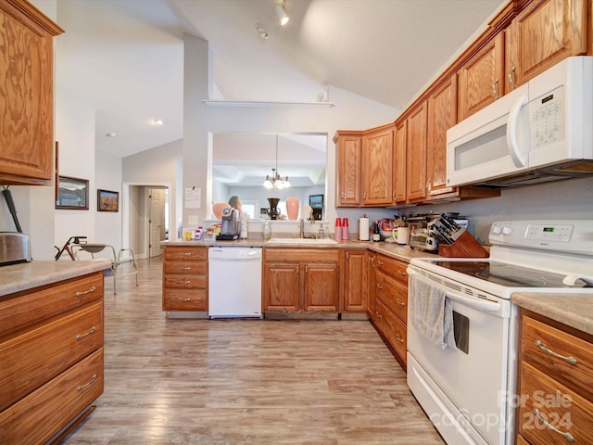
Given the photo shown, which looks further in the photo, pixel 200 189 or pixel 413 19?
pixel 200 189

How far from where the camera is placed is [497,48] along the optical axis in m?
1.39

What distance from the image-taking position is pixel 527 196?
153 cm

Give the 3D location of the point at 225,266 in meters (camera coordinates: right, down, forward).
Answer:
(-0.77, 0.48, 2.66)

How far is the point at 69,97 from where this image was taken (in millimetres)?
4016

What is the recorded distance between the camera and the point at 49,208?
5.46 feet

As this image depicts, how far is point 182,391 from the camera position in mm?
1591

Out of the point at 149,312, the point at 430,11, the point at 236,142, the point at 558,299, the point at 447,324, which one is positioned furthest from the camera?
the point at 236,142

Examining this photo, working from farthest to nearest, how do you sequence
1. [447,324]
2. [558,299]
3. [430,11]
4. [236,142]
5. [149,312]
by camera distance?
[236,142], [149,312], [430,11], [447,324], [558,299]

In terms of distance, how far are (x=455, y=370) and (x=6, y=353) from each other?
1.83 metres

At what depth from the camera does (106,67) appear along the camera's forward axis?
3.77 metres

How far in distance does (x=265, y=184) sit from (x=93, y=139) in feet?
12.0

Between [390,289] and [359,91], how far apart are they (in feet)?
8.25

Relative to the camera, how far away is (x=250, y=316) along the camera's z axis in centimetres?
271

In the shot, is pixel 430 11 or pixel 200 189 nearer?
pixel 430 11

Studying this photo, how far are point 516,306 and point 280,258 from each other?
2.03 metres

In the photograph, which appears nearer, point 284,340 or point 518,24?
point 518,24

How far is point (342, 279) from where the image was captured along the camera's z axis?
2660 millimetres

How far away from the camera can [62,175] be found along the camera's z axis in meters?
4.06

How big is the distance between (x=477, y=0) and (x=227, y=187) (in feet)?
33.3

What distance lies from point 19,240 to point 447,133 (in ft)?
8.80

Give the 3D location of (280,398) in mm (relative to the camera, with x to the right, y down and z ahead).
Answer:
(-102, 1100, 1538)

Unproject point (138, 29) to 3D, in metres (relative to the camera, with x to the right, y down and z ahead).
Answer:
(-2.07, -2.53, 3.21)
